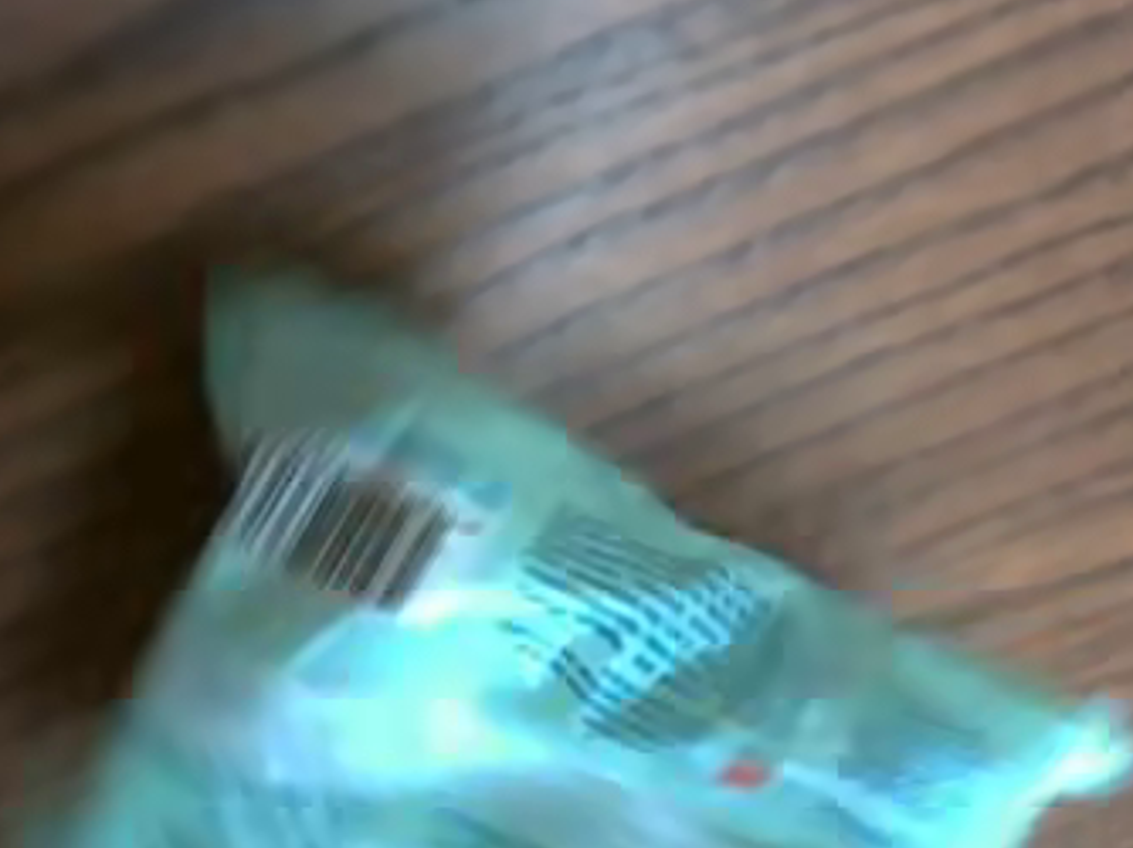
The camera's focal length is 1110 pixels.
(1) Counting sideways only, which of the pale green packet located at column 595, row 771 or the barcode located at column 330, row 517 sits farther from the left side of the frame?
a. the pale green packet
b. the barcode
Solution: a
(2) Calling sorted(objects, key=lambda o: o.y) on pixel coordinates with y pointing down, which is first, the pale green packet located at column 595, row 771 or the barcode?
a. the pale green packet
b. the barcode
Solution: b
(3) If the barcode and the pale green packet located at column 595, row 771 traded places, would the pale green packet located at column 595, row 771 then be on the right or left of the barcode in the photo?
a. left
b. right
Solution: a
(4) Taking the top-left corner as the origin, which would have the maximum y pixel coordinate, the barcode or the pale green packet located at column 595, row 771?
a. the pale green packet
b. the barcode
Solution: a
